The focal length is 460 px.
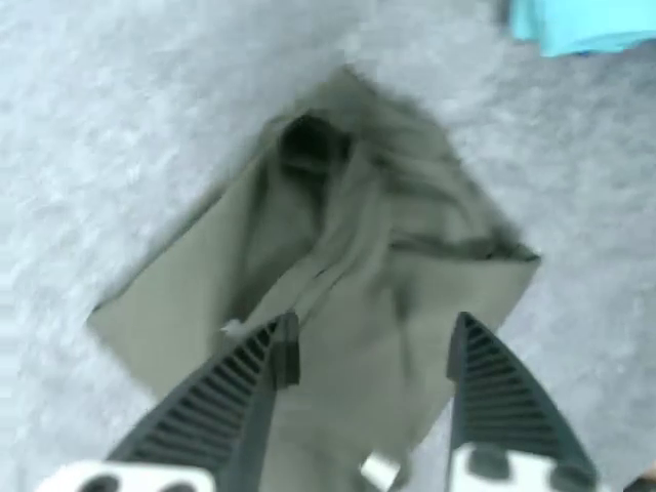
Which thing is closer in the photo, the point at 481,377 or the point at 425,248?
the point at 481,377

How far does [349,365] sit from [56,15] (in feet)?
0.727

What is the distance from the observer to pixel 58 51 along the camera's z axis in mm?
225

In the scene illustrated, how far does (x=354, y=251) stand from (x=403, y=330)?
0.148 feet

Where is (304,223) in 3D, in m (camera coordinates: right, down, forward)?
(-0.010, -0.011, 0.224)

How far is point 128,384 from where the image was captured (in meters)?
0.230

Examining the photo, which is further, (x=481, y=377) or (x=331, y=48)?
(x=331, y=48)

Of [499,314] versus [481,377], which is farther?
[499,314]

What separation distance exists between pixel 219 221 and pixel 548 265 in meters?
0.159

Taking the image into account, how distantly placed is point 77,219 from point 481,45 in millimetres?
211

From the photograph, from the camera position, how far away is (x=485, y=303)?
22.2 cm

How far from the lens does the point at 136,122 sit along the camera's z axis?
22.5 cm

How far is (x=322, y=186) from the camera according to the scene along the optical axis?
222mm

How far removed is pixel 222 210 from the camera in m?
0.225

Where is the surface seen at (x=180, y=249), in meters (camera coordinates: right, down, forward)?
(-0.071, 0.001, 0.226)

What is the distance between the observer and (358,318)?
22.5 cm

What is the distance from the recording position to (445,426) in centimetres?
22.6

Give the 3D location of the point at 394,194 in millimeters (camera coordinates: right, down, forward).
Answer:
(33, -25, 221)

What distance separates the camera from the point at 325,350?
0.226 meters

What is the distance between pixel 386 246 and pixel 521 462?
0.500ft

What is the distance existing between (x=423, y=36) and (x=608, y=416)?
7.93 inches
